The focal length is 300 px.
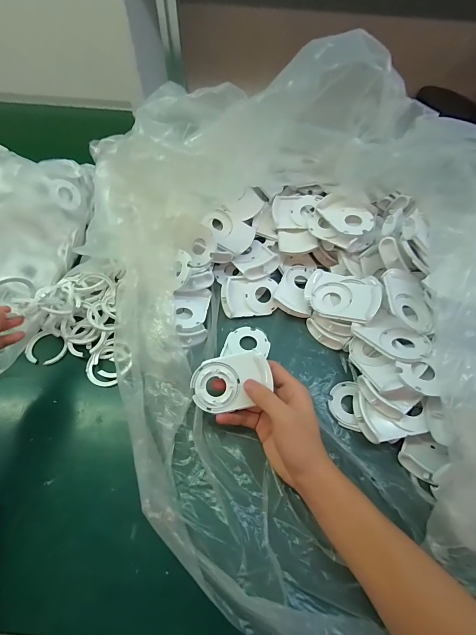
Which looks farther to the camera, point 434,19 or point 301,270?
point 434,19

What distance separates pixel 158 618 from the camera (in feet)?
0.93

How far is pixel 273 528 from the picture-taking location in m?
0.30

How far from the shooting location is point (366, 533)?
256 mm

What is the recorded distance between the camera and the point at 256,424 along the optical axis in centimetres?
33.7

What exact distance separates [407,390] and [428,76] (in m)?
1.87

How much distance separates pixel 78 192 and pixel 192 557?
50.2cm

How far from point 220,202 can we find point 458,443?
0.40 m

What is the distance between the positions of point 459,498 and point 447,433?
5.6 cm

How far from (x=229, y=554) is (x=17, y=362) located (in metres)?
0.33

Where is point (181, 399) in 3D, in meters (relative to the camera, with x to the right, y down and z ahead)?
(-0.063, 0.092, 0.344)

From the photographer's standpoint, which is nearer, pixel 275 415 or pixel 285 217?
pixel 275 415

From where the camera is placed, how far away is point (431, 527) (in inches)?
11.15

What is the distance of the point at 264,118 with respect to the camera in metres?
0.39

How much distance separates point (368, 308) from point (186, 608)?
36.2 centimetres

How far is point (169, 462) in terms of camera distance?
0.32 meters

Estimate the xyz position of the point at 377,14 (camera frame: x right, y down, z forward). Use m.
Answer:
(0.664, -1.443, 1.452)

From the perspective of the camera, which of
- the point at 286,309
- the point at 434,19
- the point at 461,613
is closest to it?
the point at 461,613

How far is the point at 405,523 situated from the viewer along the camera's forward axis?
29.9cm

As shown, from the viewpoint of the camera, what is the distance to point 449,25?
1329mm

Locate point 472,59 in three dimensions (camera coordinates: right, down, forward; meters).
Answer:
(1.029, -1.132, 1.341)

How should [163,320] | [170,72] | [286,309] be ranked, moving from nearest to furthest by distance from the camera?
[163,320] < [286,309] < [170,72]
